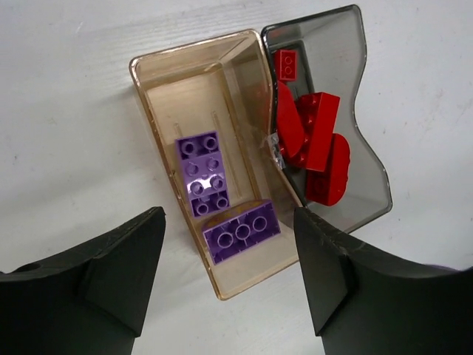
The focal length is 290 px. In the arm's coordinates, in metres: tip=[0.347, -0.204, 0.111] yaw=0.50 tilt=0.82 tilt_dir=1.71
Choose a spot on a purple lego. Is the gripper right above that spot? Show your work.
Purple lego: at (199, 154)
Going straight down, the gripper lands at: (199, 193)
Error right in the image ≈ 0.001 m
Error up in the image ≈ 0.028 m
Image right, in the arm's axes = (cos(yaw), sin(yaw)) = (cos(0.50), sin(0.50)) = (0.878, 0.479)
Image up, in the arm's axes = (-sin(yaw), cos(yaw)) = (-0.479, 0.878)
Move = error right * image right + error up * image up = 0.001 * (0.878, 0.479) + 0.028 * (-0.479, 0.878) = (-0.013, 0.025) m
Target = tip + move = (0.347, -0.204) + (-0.013, 0.025) = (0.334, -0.179) m
Distance to move = sqrt((-0.013)^2 + 0.025^2) = 0.028 m
Lined up (within 0.02 m)? 0.028 >= 0.02, so no
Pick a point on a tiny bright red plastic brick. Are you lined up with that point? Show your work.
Tiny bright red plastic brick: at (284, 57)
Going straight down, the gripper lands at: (199, 193)
Error right in the image ≈ 0.079 m
Error up in the image ≈ 0.106 m
Image right, in the arm's axes = (cos(yaw), sin(yaw)) = (cos(0.50), sin(0.50)) = (0.878, 0.479)
Image up, in the arm's axes = (-sin(yaw), cos(yaw)) = (-0.479, 0.878)
Move = error right * image right + error up * image up = 0.079 * (0.878, 0.479) + 0.106 * (-0.479, 0.878) = (0.019, 0.131) m
Target = tip + move = (0.347, -0.204) + (0.019, 0.131) = (0.366, -0.073) m
Distance to move = sqrt(0.019^2 + 0.131^2) = 0.132 m
Lined up (within 0.02 m)? 0.132 >= 0.02, so no
